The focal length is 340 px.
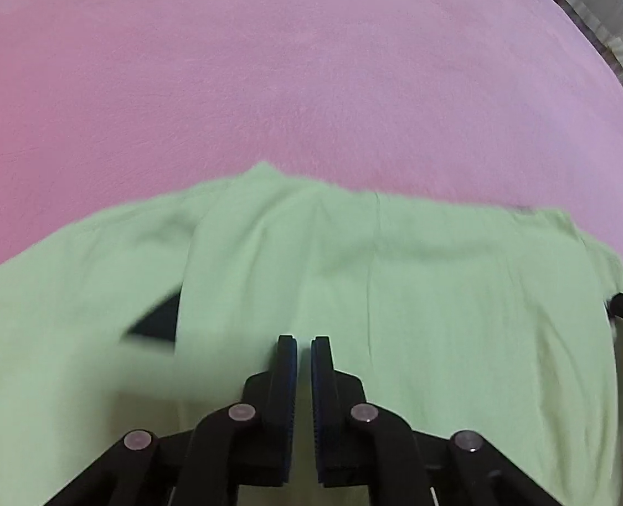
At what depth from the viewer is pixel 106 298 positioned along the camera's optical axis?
13.9cm

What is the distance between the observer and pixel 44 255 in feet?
0.464

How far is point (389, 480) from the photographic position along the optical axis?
0.055 meters

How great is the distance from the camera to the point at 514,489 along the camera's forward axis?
0.164ft

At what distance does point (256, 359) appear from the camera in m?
0.131

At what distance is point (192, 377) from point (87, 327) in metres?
0.061

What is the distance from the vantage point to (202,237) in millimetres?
148

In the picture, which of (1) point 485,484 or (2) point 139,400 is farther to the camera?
(2) point 139,400

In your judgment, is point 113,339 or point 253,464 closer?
point 253,464

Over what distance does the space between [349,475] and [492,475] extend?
1.32 inches

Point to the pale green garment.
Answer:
(425, 302)

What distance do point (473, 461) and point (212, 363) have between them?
106 mm

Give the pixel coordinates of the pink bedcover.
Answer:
(258, 70)

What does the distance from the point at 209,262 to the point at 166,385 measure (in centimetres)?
5.8

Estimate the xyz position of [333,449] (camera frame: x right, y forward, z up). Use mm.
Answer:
(5, 71, -46)

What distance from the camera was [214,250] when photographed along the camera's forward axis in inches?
5.81

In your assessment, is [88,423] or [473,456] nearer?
[473,456]

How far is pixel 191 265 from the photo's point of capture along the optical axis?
14.4 cm

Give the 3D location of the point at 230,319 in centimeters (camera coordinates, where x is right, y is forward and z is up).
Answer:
(-3.4, 13.8, -2.8)
